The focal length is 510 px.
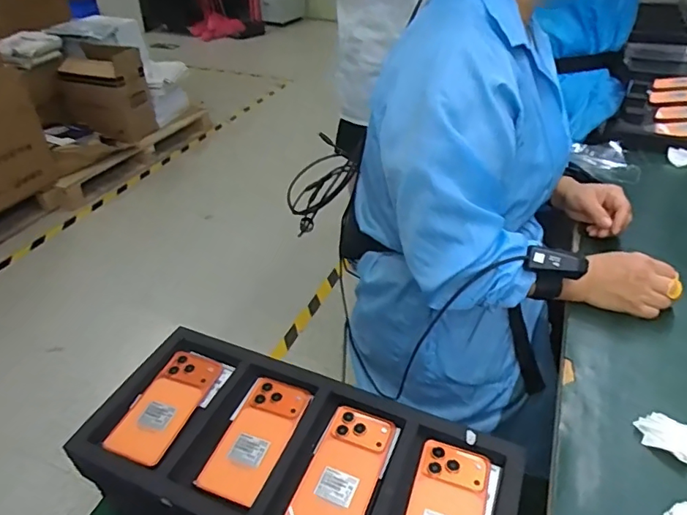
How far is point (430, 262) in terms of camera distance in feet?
2.177

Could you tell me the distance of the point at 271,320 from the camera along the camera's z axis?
1833 mm

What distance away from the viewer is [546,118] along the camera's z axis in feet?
2.373

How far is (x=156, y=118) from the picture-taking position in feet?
8.178

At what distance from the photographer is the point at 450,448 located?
0.588 m

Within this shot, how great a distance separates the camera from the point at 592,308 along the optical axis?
2.318 ft

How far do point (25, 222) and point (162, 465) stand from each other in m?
1.846

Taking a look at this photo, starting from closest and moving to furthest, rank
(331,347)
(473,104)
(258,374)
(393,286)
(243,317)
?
(473,104) → (258,374) → (393,286) → (331,347) → (243,317)

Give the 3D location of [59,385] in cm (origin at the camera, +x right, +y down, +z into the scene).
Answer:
(-92.6, 41.6, 161.4)

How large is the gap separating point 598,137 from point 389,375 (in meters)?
0.676

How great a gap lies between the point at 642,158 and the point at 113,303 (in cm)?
174.5

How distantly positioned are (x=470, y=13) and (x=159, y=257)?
1.783 m

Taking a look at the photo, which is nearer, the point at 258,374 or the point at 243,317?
the point at 258,374

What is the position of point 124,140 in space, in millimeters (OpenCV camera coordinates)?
(-1062, -569, 2415)

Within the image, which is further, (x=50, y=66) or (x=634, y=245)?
(x=50, y=66)

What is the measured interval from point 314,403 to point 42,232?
191.0 centimetres

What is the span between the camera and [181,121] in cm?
262.5

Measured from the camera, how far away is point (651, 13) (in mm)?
1618

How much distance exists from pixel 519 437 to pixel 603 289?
1.044ft

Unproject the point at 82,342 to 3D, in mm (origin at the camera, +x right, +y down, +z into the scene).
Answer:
(-904, 295, 1716)

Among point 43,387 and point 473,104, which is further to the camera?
point 43,387

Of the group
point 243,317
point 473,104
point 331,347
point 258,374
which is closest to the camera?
point 473,104

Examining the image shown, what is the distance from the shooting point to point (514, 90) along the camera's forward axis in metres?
0.613
